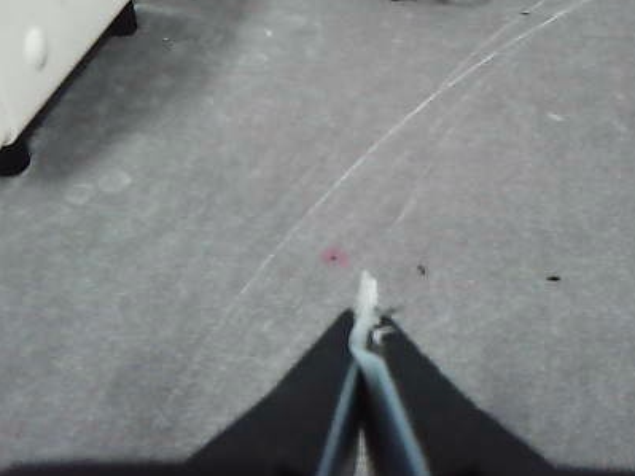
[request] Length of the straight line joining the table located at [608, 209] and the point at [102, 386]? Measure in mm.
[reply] That's roughly 220 millimeters.
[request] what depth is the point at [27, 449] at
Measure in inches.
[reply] Close to 9.4 inches.
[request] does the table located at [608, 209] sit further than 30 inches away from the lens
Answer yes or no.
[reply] No.
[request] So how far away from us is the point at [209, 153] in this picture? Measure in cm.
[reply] I'd say 35.3 centimeters.
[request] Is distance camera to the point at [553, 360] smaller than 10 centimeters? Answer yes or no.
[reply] No.
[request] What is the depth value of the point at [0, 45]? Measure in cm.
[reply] Maybe 29.5 centimeters.
